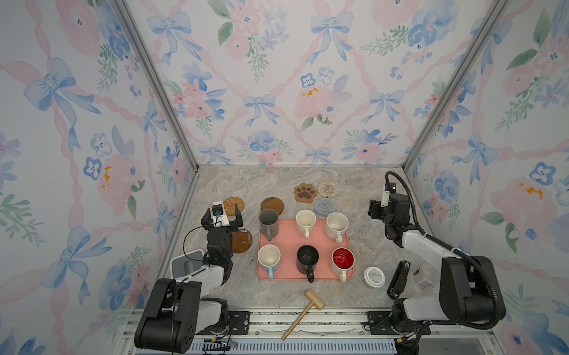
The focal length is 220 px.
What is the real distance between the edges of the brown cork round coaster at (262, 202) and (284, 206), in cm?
10.8
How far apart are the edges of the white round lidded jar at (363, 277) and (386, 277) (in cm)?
8.3
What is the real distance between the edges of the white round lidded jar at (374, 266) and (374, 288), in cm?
7.3
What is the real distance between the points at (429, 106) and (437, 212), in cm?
48.2
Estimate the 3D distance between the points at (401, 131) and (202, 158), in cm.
105.3
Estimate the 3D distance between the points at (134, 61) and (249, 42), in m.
0.414
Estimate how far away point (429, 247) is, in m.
0.548
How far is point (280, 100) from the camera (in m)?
0.974
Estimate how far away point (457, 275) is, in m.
0.448
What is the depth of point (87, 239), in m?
0.587
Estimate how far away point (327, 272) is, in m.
0.864
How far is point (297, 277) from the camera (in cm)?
85.3
